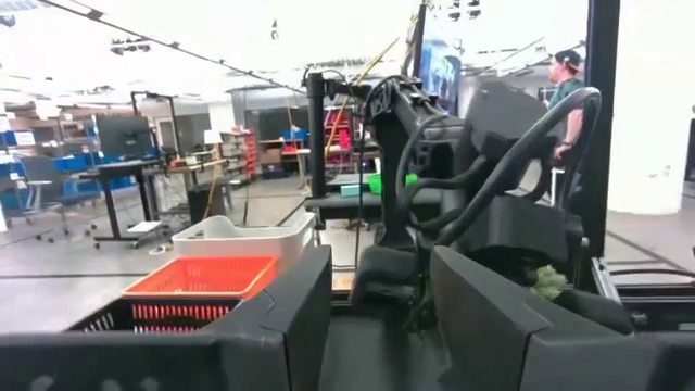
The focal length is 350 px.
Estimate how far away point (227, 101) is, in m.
4.878
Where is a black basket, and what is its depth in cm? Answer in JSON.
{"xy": [158, 314], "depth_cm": 38.1}
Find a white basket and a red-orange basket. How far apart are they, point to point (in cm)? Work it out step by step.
White basket: at (213, 238), depth ≈ 50.4 cm
Red-orange basket: at (193, 276), depth ≈ 49.1 cm
Offset in the image plane ≈ 5.7 cm
Depth offset = 50.4 - 49.1 = 1.3 cm
Distance = √(offset in the image plane² + depth offset²) = √(5.7² + 1.3²) = 5.8 cm
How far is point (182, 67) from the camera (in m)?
4.708
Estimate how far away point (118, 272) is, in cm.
300.8
